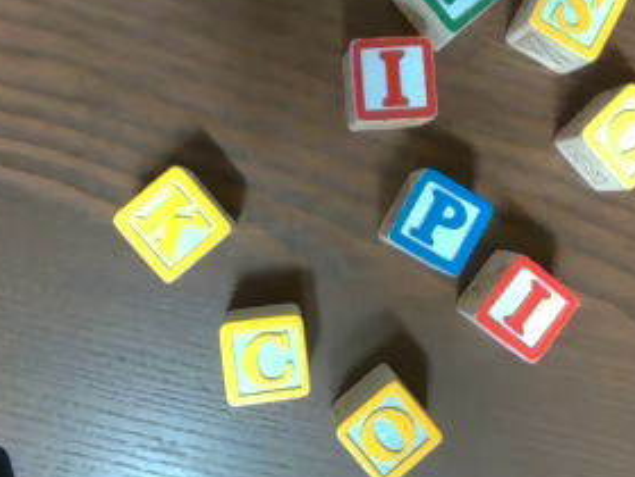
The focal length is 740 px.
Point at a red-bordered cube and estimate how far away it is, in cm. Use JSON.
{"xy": [518, 305], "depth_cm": 27.2}
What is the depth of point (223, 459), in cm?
28.9
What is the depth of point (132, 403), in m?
0.28
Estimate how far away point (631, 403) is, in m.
0.31
